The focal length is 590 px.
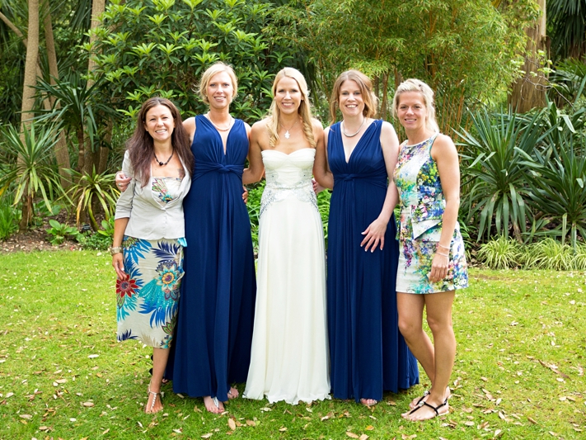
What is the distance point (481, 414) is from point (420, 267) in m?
1.03

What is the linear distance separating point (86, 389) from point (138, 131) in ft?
5.92

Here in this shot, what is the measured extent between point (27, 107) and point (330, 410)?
834cm

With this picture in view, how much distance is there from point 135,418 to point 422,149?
7.58 ft

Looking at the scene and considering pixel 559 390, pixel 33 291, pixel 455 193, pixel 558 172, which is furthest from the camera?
pixel 558 172

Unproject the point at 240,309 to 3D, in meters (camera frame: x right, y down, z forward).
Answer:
(-0.34, 0.57, 3.74)

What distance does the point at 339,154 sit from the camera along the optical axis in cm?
359

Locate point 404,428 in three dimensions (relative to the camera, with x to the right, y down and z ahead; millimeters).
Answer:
(634, 1184, 3360)

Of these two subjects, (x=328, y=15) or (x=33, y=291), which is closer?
(x=33, y=291)

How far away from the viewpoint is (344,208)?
11.9 ft

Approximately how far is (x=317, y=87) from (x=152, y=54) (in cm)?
324

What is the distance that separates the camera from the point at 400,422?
3.42 m

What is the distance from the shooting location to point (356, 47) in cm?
761

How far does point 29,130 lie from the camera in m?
9.38

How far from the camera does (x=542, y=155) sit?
7.76 m

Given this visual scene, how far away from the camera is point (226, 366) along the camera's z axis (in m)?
3.61

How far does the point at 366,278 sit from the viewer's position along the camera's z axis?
3555 mm

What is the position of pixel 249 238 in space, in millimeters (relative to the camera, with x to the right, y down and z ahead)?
(-279, 121, 3749)

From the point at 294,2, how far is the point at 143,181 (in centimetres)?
583

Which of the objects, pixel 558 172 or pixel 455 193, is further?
pixel 558 172

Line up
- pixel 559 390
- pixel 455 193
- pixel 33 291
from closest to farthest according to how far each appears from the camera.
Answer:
1. pixel 455 193
2. pixel 559 390
3. pixel 33 291

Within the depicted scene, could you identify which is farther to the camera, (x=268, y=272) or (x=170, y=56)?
(x=170, y=56)

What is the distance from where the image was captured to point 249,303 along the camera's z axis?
12.3 feet
